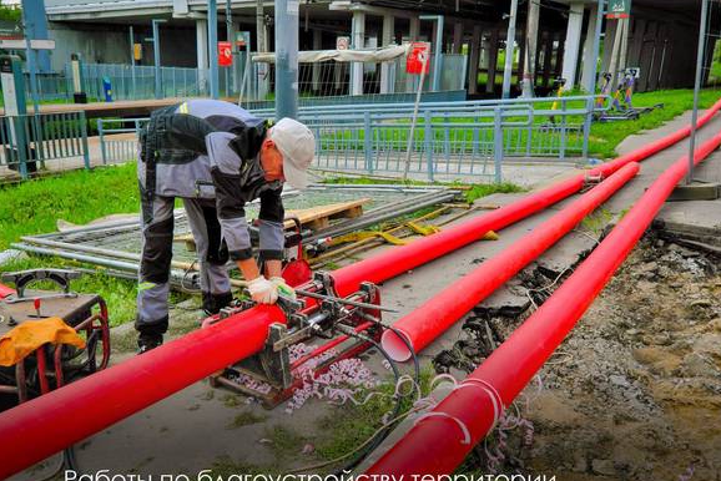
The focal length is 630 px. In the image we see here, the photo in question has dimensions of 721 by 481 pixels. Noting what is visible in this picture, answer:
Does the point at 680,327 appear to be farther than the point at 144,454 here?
Yes

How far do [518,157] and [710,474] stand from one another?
398 inches

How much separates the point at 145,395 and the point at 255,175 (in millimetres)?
1460

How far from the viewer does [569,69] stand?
29694 mm

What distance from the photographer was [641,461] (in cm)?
338

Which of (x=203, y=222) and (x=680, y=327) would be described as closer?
(x=203, y=222)

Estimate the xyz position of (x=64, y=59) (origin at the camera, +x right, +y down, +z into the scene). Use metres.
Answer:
(-23.82, -14.58, 49.95)

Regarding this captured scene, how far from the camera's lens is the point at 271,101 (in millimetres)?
20637

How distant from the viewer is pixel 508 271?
5034mm

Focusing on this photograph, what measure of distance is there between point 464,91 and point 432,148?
58.1 ft

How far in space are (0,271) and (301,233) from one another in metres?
2.71

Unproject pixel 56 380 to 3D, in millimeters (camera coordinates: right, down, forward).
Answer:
(-1557, 719, 3161)

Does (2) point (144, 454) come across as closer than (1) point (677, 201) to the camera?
Yes

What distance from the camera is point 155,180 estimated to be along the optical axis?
3783 millimetres

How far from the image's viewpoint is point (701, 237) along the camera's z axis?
675 cm

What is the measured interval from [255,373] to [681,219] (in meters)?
5.67

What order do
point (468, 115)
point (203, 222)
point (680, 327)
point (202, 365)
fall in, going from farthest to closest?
1. point (468, 115)
2. point (680, 327)
3. point (203, 222)
4. point (202, 365)

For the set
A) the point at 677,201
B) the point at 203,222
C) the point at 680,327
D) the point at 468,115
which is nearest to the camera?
the point at 203,222

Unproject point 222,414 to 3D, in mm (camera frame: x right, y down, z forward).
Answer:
(-728, 918, 3274)

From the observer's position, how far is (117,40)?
180 ft

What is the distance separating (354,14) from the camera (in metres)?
33.6

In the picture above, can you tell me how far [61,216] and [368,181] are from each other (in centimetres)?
461

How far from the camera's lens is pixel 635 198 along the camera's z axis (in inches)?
337
